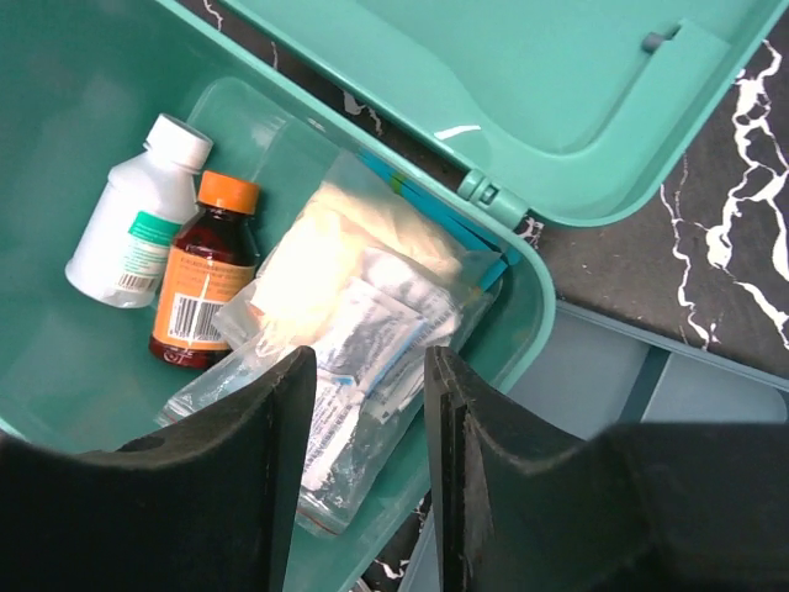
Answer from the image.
how much do we shift the wrist sideways to center the fingers on the orange-capped bottle located at [212, 259]
Answer in mm. Leave out the unit. Count right as positive.
-80
Is the white bottle located at [116, 265] inside 300 mm of the manipulator's finger tips? (yes/no)
yes
Question for the scene: gripper goes 50 mm ahead in its facing direction — is the orange-capped bottle located at [212, 259] still beyond it? (yes/no)
yes
